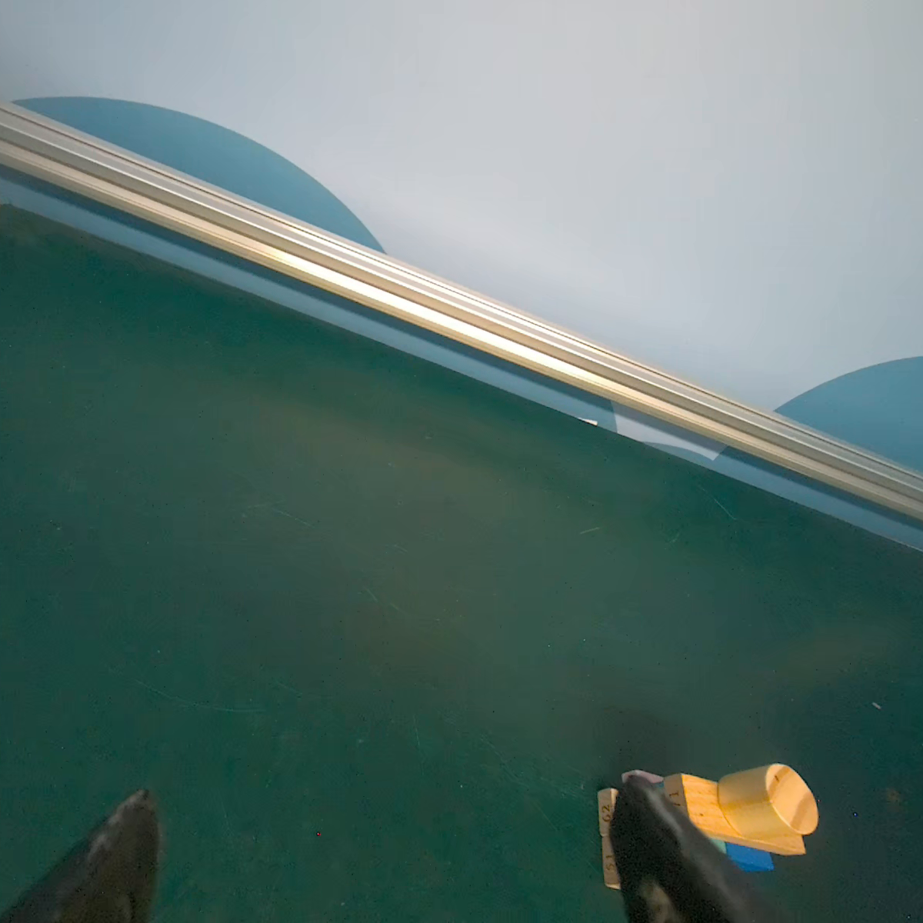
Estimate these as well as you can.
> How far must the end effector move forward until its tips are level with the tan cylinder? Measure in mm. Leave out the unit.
105
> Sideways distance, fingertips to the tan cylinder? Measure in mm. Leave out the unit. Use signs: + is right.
192
